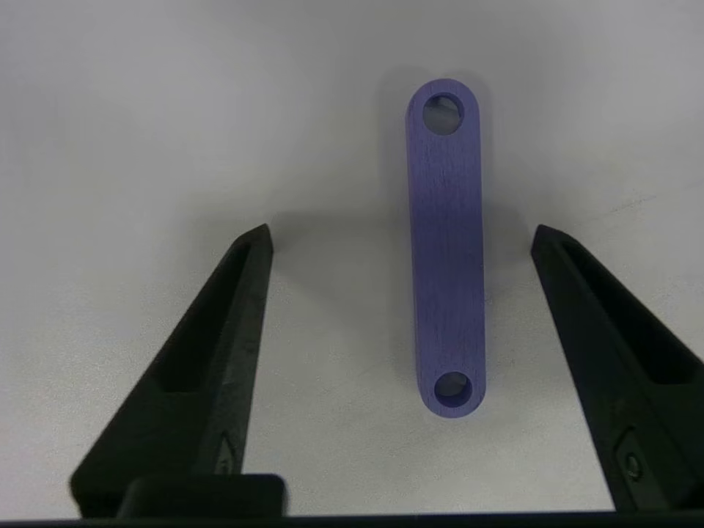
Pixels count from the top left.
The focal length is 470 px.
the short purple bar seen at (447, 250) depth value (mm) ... 118
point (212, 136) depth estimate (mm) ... 126
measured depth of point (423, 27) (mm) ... 119
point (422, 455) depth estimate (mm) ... 137
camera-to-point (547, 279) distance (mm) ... 109
